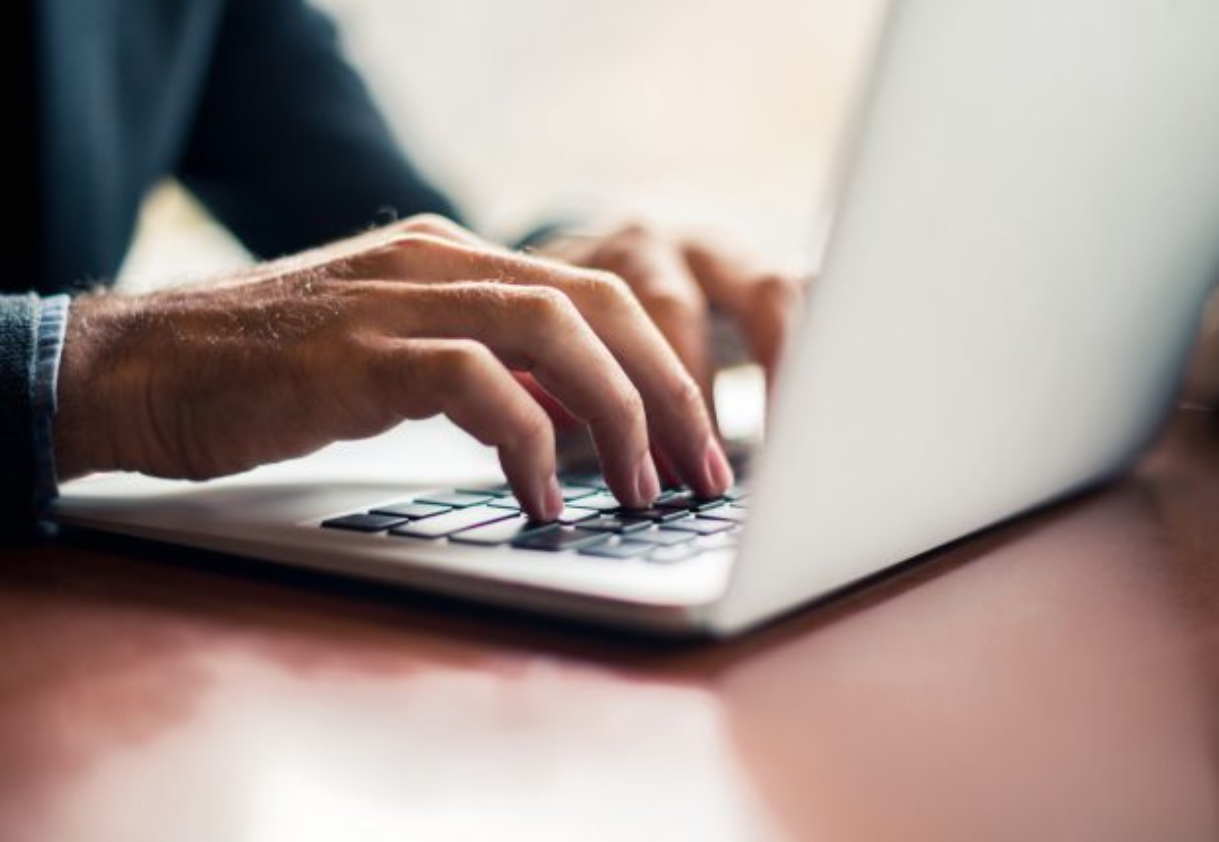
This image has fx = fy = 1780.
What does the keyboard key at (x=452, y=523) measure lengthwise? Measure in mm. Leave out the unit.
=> 34
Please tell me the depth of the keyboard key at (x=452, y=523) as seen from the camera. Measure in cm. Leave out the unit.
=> 47.7
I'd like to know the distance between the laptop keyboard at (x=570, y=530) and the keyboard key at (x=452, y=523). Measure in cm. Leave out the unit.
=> 3.3
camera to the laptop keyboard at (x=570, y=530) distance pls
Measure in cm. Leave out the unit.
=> 46.7
